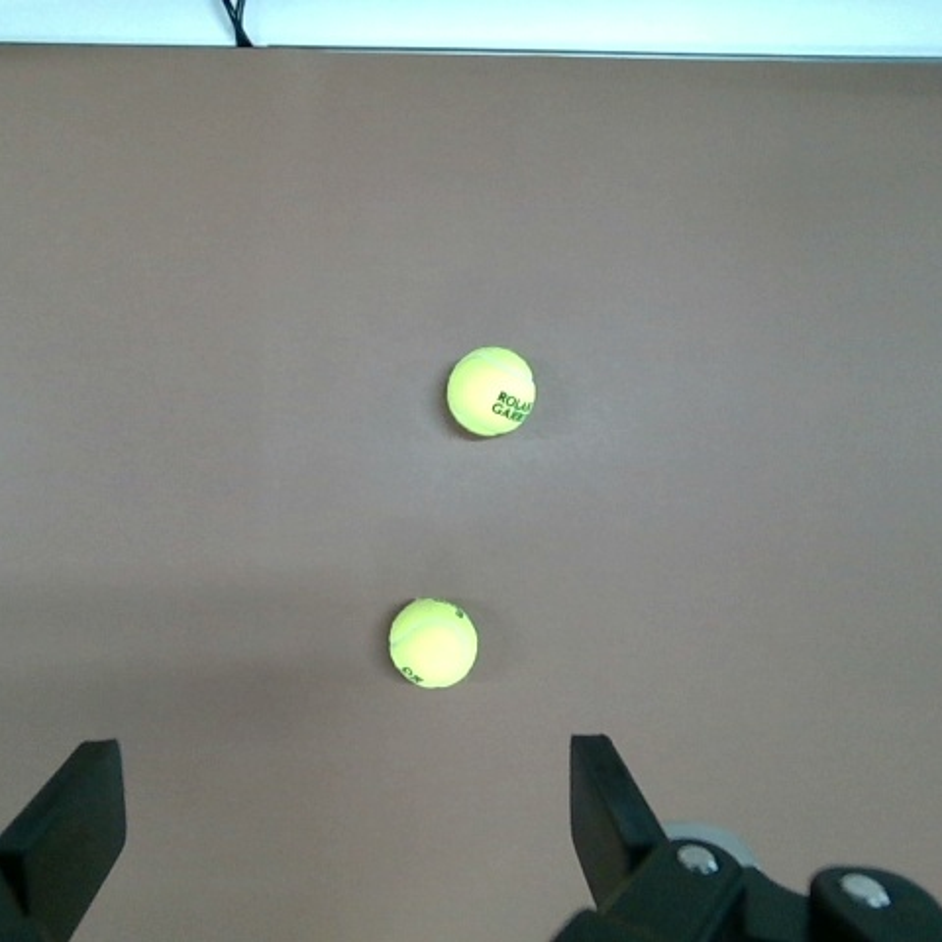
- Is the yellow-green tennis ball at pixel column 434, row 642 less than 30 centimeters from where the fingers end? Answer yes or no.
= no
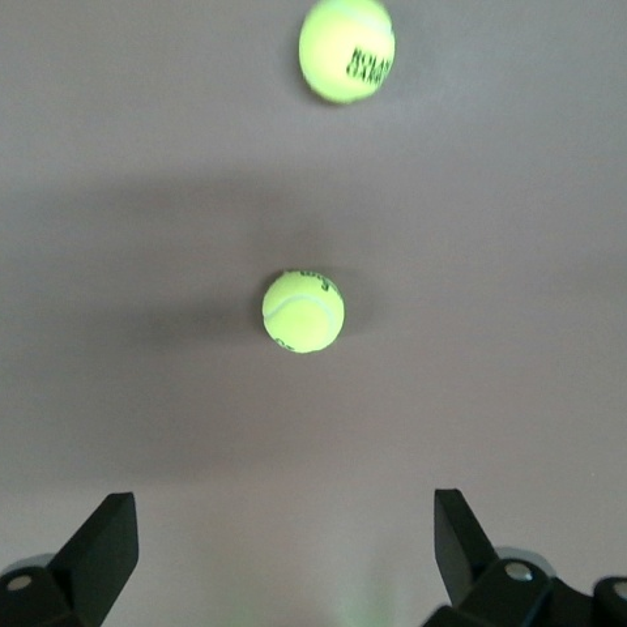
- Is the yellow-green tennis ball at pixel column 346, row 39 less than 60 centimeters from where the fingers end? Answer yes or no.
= yes
